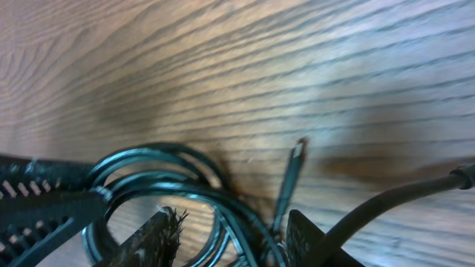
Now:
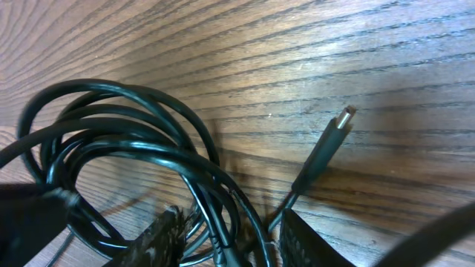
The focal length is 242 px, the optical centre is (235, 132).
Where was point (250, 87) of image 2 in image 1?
[234, 136]
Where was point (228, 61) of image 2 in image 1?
[217, 114]
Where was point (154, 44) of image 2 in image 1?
[154, 96]
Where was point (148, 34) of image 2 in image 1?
[148, 87]
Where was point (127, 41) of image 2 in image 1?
[130, 91]
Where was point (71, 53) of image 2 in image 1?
[79, 97]
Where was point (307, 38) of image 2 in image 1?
[277, 102]
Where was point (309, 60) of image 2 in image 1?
[279, 119]
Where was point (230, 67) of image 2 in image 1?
[218, 119]
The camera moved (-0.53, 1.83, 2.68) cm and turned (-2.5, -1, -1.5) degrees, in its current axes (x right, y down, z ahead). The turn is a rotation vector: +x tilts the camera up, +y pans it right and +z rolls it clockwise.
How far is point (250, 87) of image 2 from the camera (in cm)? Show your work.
Match in image 1: (234, 136)
Lens distortion: small
With the camera's turn undone = (234, 136) rotated by (2.5, 1, 1.5) degrees = (238, 125)
Parallax in y = 125 - 87 = 38 px
Pixels from centre = 125 - 132 = -7 px
Depth = (focal length · move down - pixels from centre · move ahead) / parallax = (242 · 1.83 - (-7) · 2.68) / 38 = (442.86 - (-18.76)) / 38 = 461.62 / 38 = 12.1 cm
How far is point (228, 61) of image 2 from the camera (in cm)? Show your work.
Match in image 1: (217, 114)
Lens distortion: small
With the camera's turn undone = (217, 114) rotated by (2.5, 1, 1.5) degrees = (222, 103)
Parallax in y = 103 - 61 = 42 px
Pixels from centre = 103 - 132 = -29 px
Depth = (focal length · move down - pixels from centre · move ahead) / parallax = (242 · 1.83 - (-29) · 2.68) / 42 = (442.86 - (-77.72)) / 42 = 520.58 / 42 = 12.4 cm
